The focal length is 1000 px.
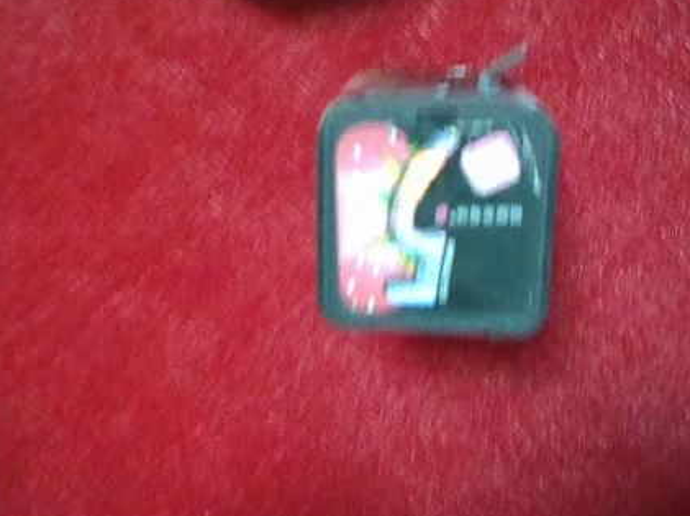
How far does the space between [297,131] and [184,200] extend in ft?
0.115

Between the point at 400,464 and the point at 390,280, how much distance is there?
107 millimetres

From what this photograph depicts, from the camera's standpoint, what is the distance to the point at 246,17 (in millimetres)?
243

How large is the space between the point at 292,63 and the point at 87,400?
0.109 meters

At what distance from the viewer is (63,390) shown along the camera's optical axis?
10.86 inches

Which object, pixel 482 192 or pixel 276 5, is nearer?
pixel 482 192

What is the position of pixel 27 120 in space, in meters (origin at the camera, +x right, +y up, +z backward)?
(-0.081, 0.035, -0.255)

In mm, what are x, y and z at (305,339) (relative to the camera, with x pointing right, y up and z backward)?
(-11, -22, -267)

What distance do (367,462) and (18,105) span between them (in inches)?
5.21

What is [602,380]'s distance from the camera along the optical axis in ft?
0.866

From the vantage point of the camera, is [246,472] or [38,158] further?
[246,472]

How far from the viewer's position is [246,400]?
0.273 metres

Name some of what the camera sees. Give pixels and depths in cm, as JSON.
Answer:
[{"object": "tin", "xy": [440, 208], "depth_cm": 17.7}]

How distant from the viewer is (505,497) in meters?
0.276

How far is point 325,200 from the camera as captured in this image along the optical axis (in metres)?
0.180

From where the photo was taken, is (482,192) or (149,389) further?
(149,389)

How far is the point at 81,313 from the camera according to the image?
0.269 m

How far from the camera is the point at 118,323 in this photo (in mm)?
269
